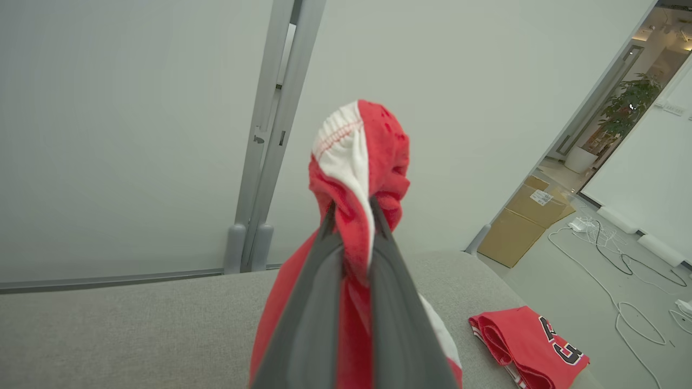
The z-distance from the camera to the spot at (85, 46) is 0.35 metres.
The depth gap between the spot at (151, 369) and the farther cardboard box seen at (519, 222) is 0.96 metres.
Measured from the camera, the spot at (262, 294) is 0.38 metres away.
The distance from the camera to the spot at (264, 194) is 0.62 metres.
The spot at (580, 237) lies at roughly 2.02 metres from the camera.
The depth of the spot at (210, 346) is 0.29 metres.
The distance of the spot at (264, 194) from the cardboard box seen at (519, 222) is about 1.18 metres.
The distance from the camera to the spot at (406, 25) comes out to 0.51 metres.
